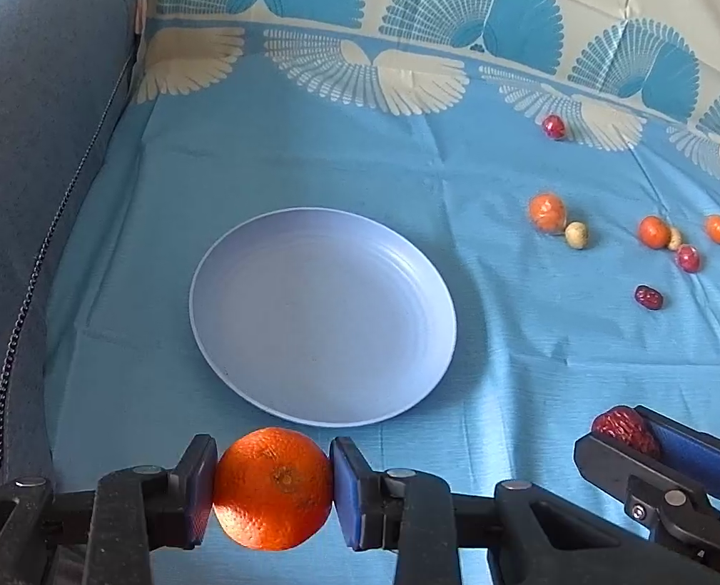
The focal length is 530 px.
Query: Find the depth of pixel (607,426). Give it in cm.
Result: Roughly 17.2 centimetres from the viewpoint.
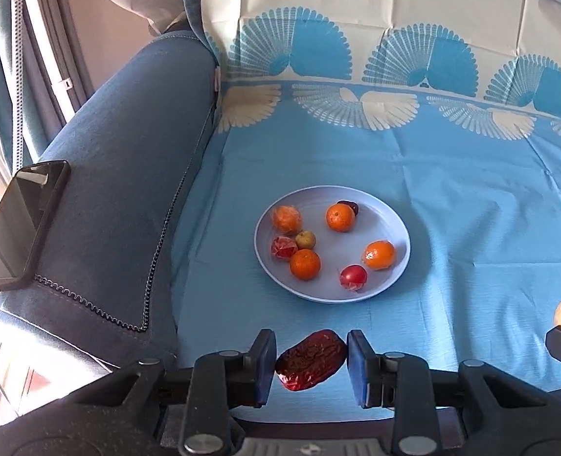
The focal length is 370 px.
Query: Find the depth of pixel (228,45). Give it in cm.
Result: Roughly 69.3 centimetres from the viewpoint.
